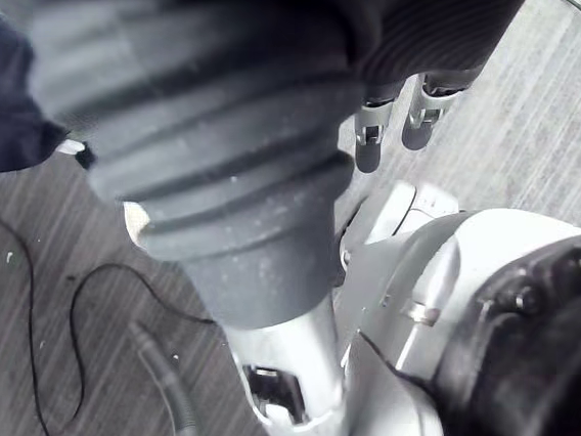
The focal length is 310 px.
From the camera's viewpoint, the farther of the point at (167, 33) and the point at (573, 131) is the point at (573, 131).
The camera sees the point at (445, 381) at a depth of 8.3 cm.
Along the camera's viewing axis, the point at (517, 181) is 56.5 cm out.
